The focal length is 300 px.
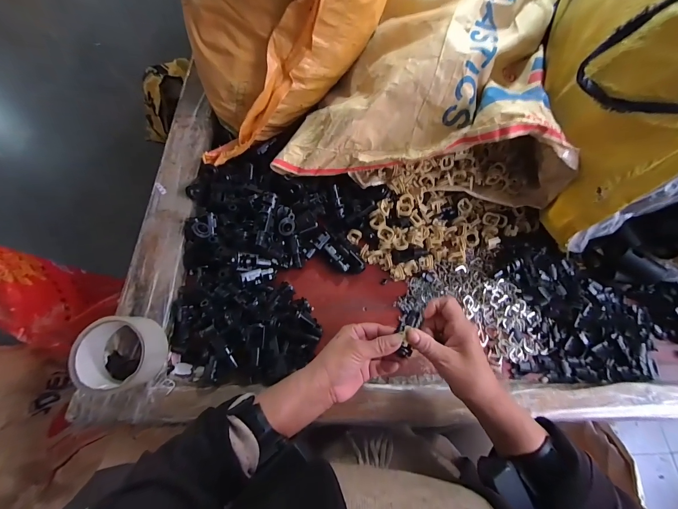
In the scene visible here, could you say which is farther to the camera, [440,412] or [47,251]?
[47,251]

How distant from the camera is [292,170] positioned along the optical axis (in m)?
0.47

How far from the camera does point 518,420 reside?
29.6cm

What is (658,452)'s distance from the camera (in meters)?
1.02

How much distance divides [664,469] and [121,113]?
291.9cm

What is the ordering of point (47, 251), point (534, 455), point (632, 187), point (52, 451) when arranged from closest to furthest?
1. point (534, 455)
2. point (632, 187)
3. point (52, 451)
4. point (47, 251)

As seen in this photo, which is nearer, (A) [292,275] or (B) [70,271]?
(A) [292,275]

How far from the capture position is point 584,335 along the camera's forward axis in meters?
0.44

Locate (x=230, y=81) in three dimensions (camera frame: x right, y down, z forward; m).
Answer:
(-0.170, -0.270, 0.477)

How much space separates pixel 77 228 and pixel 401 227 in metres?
1.70

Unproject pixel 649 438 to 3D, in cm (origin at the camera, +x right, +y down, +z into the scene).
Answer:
(104.9, 62.2, 102.8)

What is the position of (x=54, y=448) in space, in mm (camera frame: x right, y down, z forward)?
(-586, 399, 626)

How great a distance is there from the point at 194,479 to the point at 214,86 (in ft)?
1.74

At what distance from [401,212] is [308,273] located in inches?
6.98

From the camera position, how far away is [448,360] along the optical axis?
0.31 meters

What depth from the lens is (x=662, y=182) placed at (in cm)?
35.5

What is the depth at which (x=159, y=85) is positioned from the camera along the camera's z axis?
1.29 meters

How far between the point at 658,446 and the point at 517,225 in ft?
3.79

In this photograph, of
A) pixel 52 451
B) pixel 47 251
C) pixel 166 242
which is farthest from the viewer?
pixel 47 251

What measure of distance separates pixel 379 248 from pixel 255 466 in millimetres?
324

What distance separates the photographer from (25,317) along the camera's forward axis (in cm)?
53.4

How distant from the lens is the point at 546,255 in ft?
1.61

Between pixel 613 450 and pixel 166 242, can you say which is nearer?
pixel 166 242
